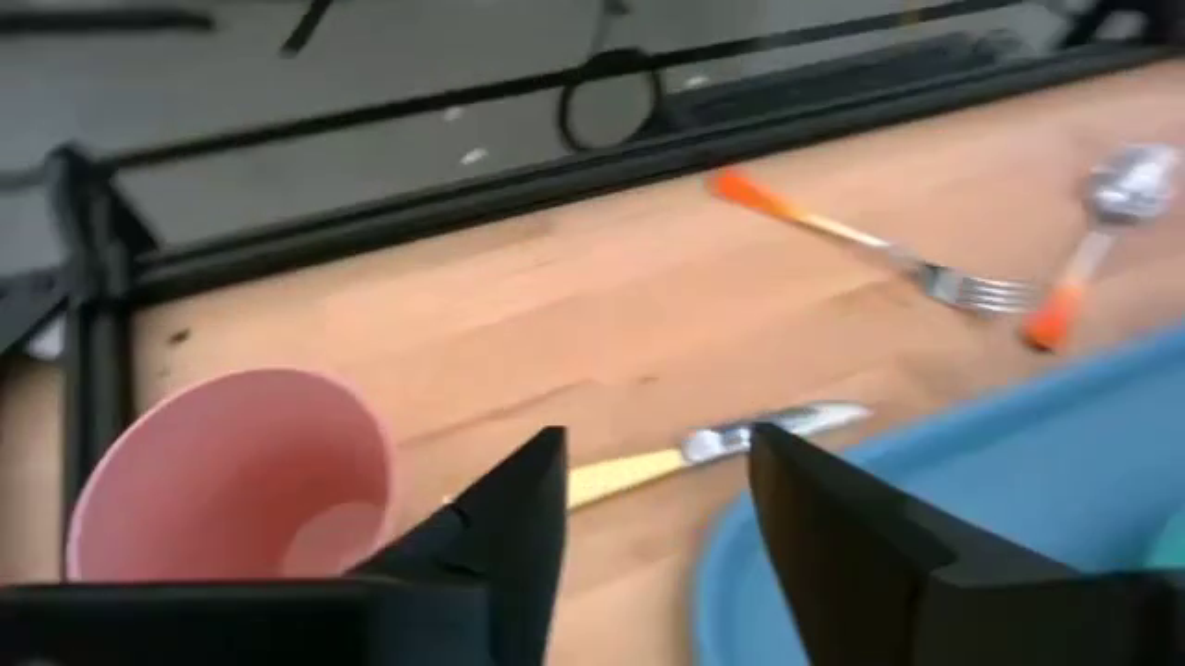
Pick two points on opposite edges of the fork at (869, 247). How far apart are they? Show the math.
Physical span: about 20.1 cm
Edges: (709, 185), (1027, 309)
Span in the image = sqrt((1027 - 709)^2 + (309 - 185)^2) = 341 px
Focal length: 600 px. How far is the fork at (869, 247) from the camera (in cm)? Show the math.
Depth = focal length * physical span / span in the image = 600 * 20.1 / 341 = 35.4 cm
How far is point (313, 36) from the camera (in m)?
1.670
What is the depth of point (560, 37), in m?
1.744
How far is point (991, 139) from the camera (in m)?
0.425
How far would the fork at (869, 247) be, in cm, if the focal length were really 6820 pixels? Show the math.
Depth = focal length * physical span / span in the image = 6820 * 20.1 / 341 = 402.0 cm
